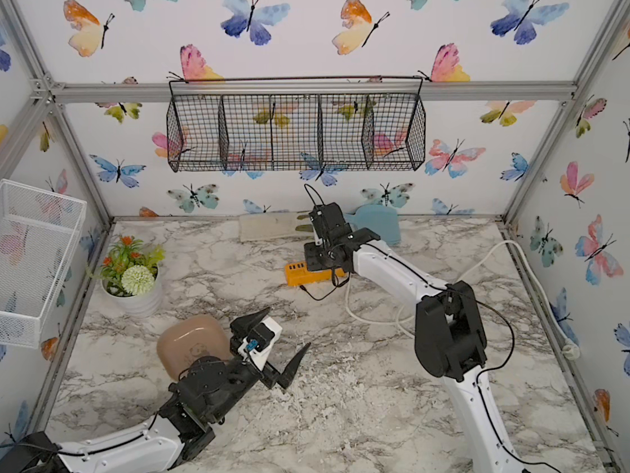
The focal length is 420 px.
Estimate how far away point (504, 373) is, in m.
0.936
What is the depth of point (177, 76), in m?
0.951
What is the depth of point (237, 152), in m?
1.128
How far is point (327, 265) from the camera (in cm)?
91.2
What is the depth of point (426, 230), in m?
1.211
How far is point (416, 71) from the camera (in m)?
0.943
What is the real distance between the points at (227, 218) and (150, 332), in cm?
42.0
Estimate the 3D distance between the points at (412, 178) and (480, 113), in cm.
22.8
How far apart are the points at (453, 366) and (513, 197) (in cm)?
77.8
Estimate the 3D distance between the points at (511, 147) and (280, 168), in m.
0.613
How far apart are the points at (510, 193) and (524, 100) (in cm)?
28.5
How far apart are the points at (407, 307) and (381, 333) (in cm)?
34.1
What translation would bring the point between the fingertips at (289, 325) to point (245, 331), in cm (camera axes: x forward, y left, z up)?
-5.2, 7.5, -0.2
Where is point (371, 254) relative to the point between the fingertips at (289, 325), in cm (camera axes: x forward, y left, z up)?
-2.7, -14.1, 12.7
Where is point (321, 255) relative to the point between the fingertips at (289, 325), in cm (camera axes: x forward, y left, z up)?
14.3, -6.8, 12.6
